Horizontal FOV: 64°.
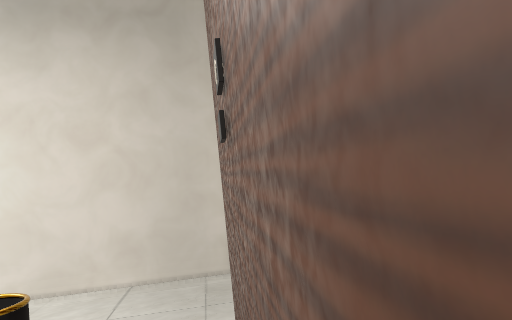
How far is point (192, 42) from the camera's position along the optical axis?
3.609 m

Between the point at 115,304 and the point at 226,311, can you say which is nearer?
the point at 226,311

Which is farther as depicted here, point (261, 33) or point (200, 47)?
point (200, 47)

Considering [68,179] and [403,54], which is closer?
[403,54]

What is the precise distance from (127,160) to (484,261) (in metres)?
3.529

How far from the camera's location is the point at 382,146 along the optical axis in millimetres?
193

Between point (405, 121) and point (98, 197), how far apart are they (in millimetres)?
3534

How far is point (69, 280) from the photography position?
3.330 metres

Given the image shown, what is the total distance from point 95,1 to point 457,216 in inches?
155.25

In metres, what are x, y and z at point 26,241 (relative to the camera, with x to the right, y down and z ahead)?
(-1.858, 0.660, 3.313)

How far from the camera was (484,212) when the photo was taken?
0.126 metres

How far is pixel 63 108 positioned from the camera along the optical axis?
3.430m

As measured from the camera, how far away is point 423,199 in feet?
0.528

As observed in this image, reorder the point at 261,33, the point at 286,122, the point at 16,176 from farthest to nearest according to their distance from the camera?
1. the point at 16,176
2. the point at 261,33
3. the point at 286,122

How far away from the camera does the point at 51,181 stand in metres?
3.373

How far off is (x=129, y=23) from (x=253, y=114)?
10.891 ft

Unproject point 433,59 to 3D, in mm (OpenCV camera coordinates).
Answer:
(63, -36, 145)

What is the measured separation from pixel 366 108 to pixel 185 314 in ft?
8.111

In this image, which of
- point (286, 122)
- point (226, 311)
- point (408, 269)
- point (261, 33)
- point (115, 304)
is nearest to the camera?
point (408, 269)

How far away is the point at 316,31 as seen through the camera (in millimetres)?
276

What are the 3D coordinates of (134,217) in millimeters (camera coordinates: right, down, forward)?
(-1019, 482, 3432)

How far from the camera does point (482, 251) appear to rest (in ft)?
0.423

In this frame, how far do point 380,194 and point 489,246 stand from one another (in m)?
0.076
